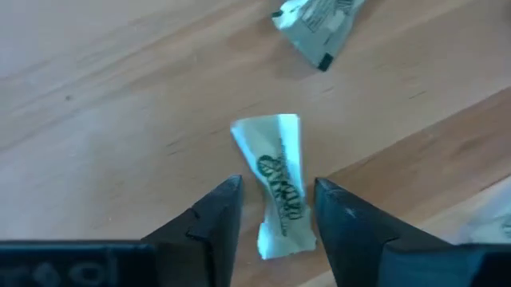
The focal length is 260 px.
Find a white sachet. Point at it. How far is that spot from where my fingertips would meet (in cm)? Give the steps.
Where the fingertips would meet: at (281, 191), depth ≈ 11.0 cm
White sachet: at (267, 135), depth ≈ 10.6 cm
Forward = object depth − fingertip depth = 10.6 − 11.0 = -0.4 cm
Right of the fingertips ≈ -0.6 cm
Down from the fingertips ≈ -2.4 cm
Total distance = √(forward² + right² + down²) = √((-0.4)² + (-0.6)² + (-2.4)²) = 2.5 cm
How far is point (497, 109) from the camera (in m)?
0.121
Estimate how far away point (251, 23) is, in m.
0.099
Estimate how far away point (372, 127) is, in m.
0.114
